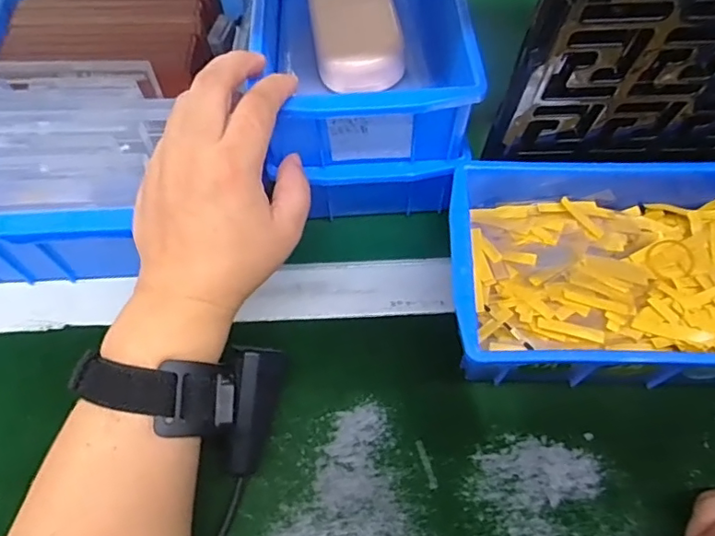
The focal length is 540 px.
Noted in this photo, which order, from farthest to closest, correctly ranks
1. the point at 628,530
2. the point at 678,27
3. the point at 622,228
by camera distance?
the point at 622,228, the point at 628,530, the point at 678,27

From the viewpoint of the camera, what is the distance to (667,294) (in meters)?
0.327

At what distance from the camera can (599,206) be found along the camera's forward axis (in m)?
0.361

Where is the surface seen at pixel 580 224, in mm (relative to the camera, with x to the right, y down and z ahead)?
(145, -28, 351)

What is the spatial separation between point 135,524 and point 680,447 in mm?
301

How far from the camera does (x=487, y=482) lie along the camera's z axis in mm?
310

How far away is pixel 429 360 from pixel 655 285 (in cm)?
14.7

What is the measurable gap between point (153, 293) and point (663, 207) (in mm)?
322

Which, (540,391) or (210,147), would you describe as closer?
(210,147)

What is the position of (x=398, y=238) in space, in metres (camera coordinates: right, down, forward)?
(0.033, -0.023, 0.429)

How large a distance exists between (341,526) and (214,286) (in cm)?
15.4

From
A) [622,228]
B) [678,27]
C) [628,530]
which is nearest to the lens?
[678,27]

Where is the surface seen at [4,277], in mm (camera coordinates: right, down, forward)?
(-241, 7, 374)

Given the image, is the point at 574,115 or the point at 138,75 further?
the point at 138,75

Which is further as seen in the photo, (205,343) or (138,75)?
(138,75)

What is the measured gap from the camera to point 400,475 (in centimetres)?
31.3

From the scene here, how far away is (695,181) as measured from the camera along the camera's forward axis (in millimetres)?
356

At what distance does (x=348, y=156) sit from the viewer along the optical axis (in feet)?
1.130

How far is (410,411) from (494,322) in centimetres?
7.5

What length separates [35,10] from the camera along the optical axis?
0.421m

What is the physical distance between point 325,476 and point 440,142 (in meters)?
0.212

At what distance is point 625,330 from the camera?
32.0cm

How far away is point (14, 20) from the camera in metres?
0.411
